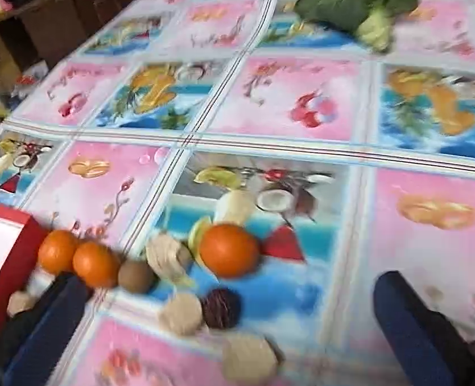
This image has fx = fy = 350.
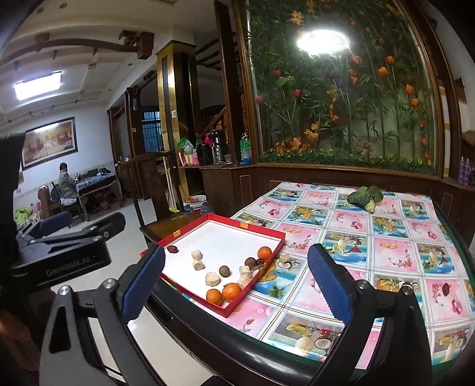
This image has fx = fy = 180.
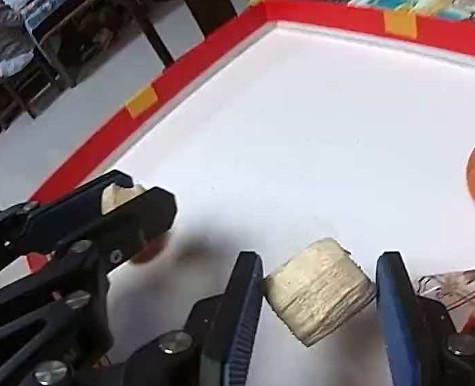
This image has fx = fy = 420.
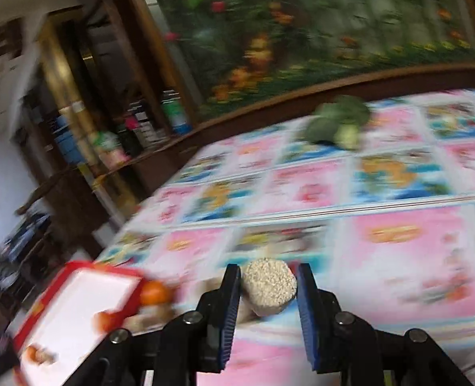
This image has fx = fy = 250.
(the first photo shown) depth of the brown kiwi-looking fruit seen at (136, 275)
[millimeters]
201 millimeters
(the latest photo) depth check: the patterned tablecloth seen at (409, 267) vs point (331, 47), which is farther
point (331, 47)
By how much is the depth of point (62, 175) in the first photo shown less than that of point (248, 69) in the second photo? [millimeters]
1165 millimeters
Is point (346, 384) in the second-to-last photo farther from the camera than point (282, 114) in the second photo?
no
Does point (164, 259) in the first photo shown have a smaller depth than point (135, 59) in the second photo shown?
yes
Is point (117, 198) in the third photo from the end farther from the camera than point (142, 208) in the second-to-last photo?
yes
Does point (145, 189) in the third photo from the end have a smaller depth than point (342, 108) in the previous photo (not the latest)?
no
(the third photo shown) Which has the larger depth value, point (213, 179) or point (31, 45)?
point (31, 45)
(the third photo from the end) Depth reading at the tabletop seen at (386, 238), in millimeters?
364 millimeters
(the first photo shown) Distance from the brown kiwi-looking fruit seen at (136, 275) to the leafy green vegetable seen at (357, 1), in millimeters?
325 millimeters
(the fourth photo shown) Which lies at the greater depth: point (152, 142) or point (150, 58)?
point (152, 142)
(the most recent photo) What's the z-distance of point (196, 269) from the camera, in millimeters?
289 millimeters
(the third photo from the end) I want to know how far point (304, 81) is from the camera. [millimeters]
1261 millimeters
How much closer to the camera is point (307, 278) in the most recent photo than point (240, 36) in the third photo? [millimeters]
226 millimeters
